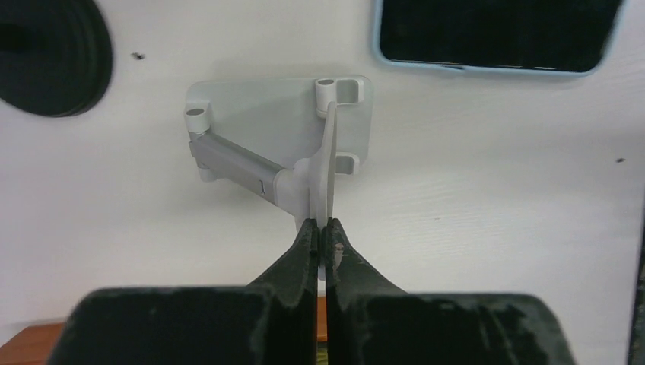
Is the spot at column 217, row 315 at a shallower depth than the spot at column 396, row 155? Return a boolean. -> true
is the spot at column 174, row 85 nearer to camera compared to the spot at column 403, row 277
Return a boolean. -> true
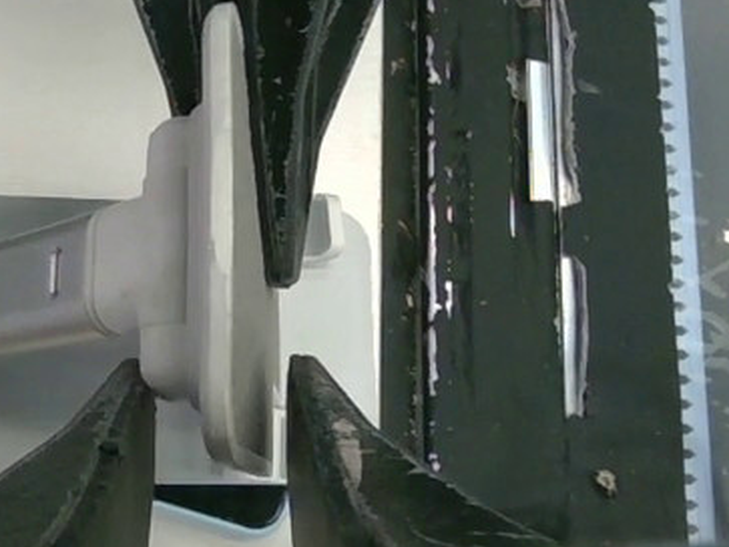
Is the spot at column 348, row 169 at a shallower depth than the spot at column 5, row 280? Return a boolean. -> false
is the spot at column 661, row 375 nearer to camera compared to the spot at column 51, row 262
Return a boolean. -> false
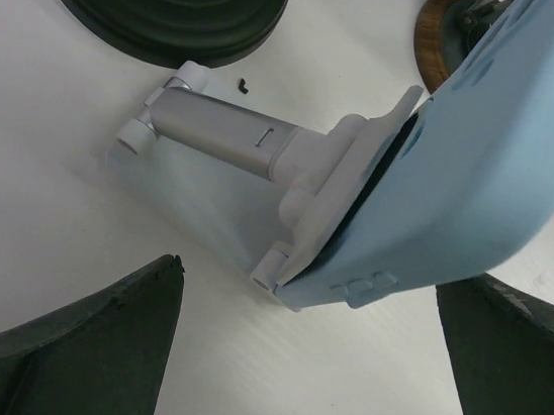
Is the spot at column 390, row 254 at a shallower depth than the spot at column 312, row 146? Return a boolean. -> true
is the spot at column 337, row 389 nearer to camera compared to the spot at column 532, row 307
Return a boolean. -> false
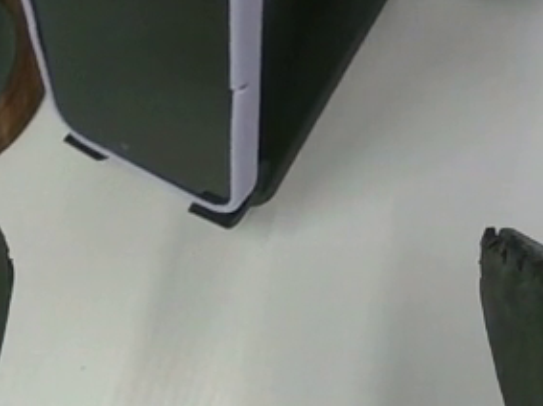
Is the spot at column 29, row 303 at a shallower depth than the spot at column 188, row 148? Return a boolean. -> false
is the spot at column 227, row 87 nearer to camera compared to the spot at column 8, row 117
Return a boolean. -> true
